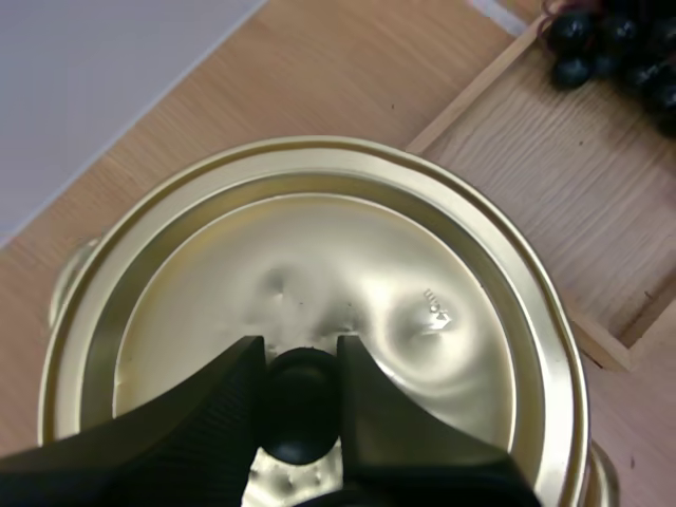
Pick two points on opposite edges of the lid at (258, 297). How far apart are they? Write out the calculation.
Real size ≈ 17.4 cm
Edge pixels: (78, 275), (570, 337)
Apparent size = √((570 - 78)² + (337 - 275)²) = 496 px
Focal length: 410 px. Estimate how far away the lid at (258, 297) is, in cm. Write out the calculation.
Depth = focal length · real size / apparent size = 410 · 17.4 / 496 = 14.4 cm
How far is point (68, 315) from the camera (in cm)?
13.8
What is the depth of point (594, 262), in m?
0.226
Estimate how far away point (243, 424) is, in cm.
10.2
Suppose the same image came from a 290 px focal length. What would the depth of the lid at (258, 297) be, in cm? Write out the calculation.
Depth = focal length · real size / apparent size = 290 · 17.4 / 496 = 10.2 cm
